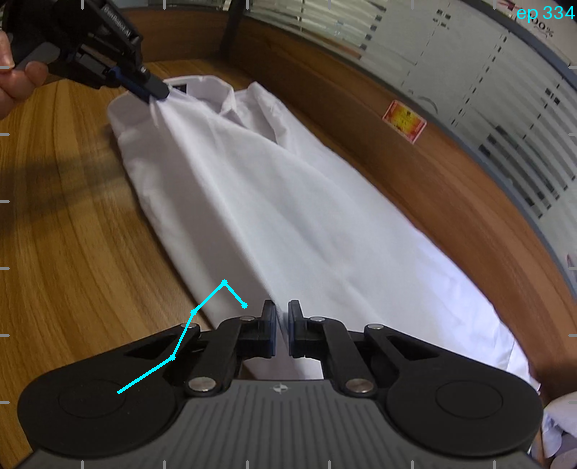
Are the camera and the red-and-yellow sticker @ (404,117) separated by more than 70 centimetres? No.
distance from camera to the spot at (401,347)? 7.7 centimetres.
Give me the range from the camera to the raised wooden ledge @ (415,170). 35.8 centimetres.
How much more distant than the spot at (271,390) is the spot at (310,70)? 36.4 centimetres.
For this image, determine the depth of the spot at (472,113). 26.1 centimetres.
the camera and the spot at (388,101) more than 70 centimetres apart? No.
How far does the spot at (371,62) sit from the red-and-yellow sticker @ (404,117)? 10.8 centimetres.
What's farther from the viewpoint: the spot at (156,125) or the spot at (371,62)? The spot at (371,62).
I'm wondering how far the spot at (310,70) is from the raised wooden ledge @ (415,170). 26.6 centimetres.
